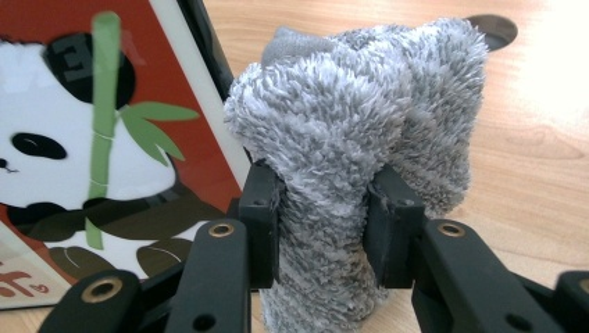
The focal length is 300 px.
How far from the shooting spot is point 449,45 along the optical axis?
0.09 m

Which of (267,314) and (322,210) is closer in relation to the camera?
(322,210)

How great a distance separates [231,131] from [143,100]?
3.9 cm

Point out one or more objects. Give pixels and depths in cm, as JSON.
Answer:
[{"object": "cloth", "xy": [361, 139], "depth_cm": 8.0}]

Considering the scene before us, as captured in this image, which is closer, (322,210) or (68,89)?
(322,210)

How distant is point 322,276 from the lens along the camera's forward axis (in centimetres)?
9.2

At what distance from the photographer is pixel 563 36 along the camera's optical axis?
22.4 cm

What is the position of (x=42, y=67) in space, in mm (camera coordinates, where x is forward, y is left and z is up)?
(101, 85, 34)

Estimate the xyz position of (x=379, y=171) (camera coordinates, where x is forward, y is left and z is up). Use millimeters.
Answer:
(88, -25, -2)

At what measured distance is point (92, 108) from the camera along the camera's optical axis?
0.11m

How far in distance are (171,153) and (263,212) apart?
0.07 meters

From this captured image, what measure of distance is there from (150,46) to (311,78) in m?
0.06

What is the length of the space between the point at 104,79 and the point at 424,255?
0.369 ft

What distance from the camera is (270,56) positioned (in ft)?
0.29

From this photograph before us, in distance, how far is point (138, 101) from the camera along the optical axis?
107 millimetres

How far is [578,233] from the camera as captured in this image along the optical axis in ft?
0.51

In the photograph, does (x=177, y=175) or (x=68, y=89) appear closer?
(x=68, y=89)

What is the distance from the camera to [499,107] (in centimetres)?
20.7
